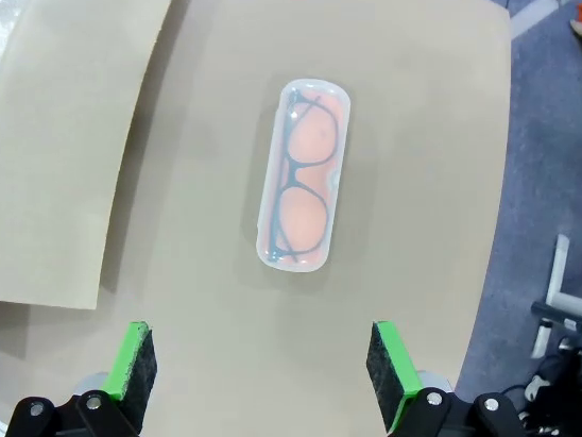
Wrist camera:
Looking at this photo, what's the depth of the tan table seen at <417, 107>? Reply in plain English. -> Along the camera's viewing axis, the tan table seen at <417, 107> is 13in out.
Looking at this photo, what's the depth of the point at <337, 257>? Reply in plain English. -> Along the camera's viewing axis, the point at <337, 257> is 13in out.
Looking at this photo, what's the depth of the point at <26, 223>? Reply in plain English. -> Along the camera's viewing axis, the point at <26, 223> is 10in out.
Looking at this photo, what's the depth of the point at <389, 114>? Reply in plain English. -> Along the camera's viewing axis, the point at <389, 114> is 13in out.
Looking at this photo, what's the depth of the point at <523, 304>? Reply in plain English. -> Along the camera's viewing axis, the point at <523, 304> is 49in out.
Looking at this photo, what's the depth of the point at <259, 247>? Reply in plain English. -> Along the camera's viewing axis, the point at <259, 247> is 13in out.
